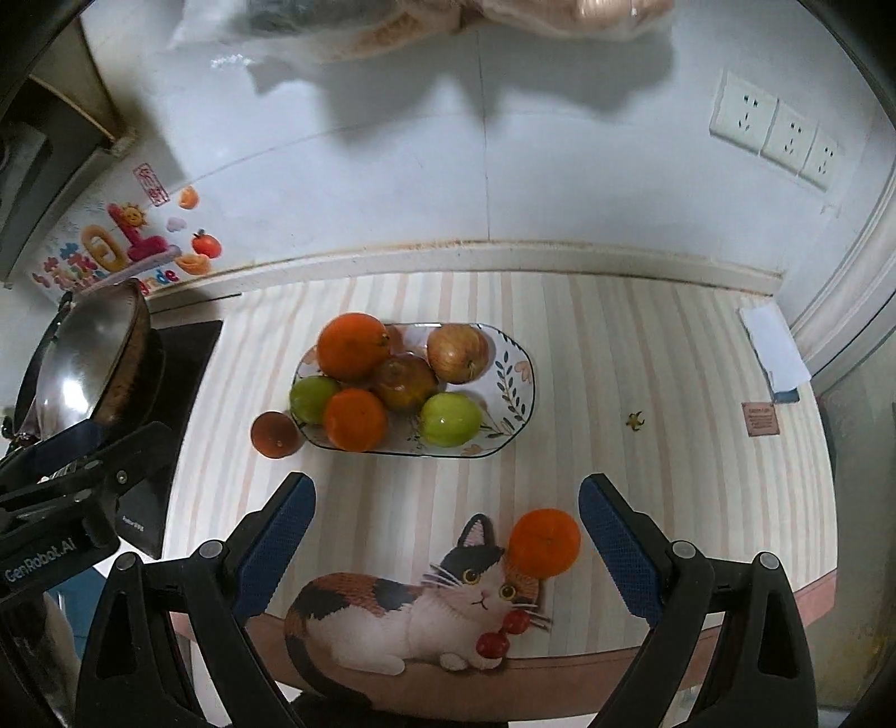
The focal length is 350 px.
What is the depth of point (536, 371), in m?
0.39
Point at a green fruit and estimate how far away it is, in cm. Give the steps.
Position in the image: (449, 415)
Edges: (420, 420), (481, 420)
Apparent size = 481 - 420 = 61 px
Actual size ≈ 5.8 cm
Distance from the camera = focal length × actual size / apparent size = 350 × 5.8 / 61 = 33.3 cm
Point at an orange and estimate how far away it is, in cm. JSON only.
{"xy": [546, 539], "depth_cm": 26.4}
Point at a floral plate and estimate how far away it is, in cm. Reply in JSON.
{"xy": [505, 387], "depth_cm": 37.6}
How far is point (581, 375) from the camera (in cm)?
38.5
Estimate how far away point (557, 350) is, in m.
0.40
